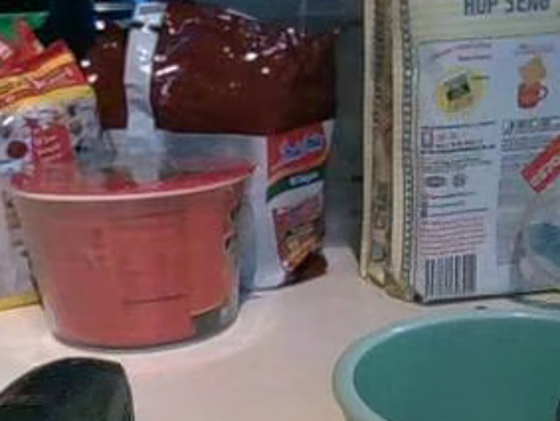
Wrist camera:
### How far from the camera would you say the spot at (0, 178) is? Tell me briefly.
Depth: 0.462 m.

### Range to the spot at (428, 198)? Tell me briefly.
Maybe 0.434 m.

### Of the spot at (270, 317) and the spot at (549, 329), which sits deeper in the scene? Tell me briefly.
The spot at (270, 317) sits farther back.

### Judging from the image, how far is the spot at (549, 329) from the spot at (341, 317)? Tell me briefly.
It's about 0.249 m.

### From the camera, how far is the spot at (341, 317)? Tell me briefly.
0.448 m, roughly.

